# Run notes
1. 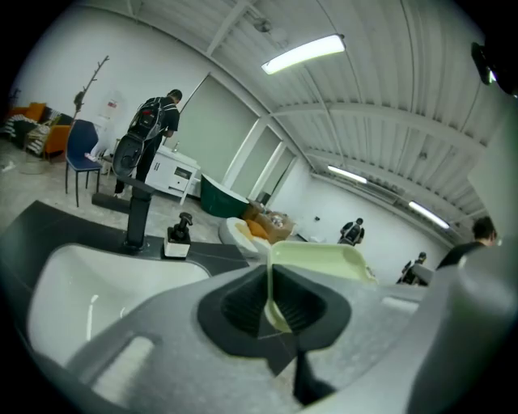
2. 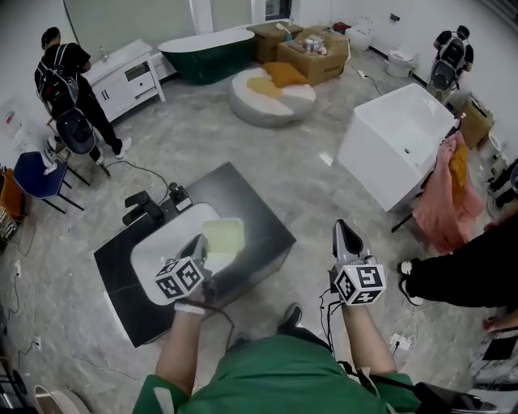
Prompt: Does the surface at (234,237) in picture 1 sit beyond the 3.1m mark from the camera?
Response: No.

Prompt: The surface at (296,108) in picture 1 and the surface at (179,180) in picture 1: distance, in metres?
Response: 2.60m.

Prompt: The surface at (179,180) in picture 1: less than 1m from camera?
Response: No.

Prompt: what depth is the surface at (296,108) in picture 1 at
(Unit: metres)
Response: 2.03m.

